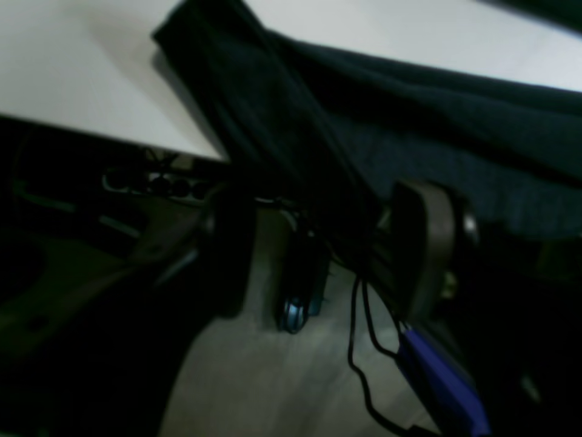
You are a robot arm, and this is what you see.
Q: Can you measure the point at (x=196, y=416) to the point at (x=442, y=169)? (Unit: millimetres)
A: Approximately 1084 mm.
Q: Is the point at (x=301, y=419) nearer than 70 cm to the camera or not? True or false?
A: False.
